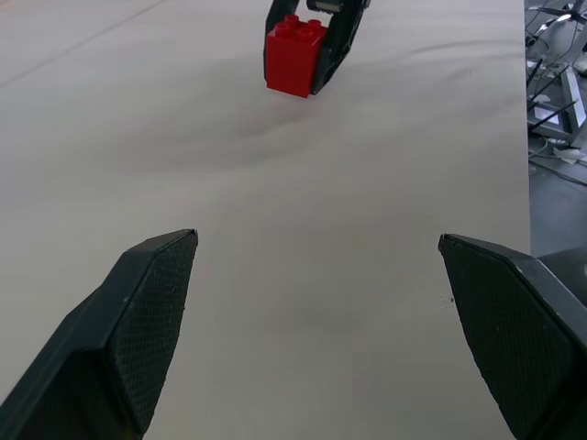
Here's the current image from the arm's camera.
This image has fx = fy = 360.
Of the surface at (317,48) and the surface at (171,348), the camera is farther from the surface at (317,48).
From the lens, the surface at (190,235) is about 9.8 centimetres away.
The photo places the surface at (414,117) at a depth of 26.6 centimetres.
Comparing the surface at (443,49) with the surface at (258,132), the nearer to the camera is the surface at (258,132).
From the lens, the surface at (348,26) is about 23.8 centimetres away.
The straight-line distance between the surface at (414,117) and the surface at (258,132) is 11.5 centimetres.
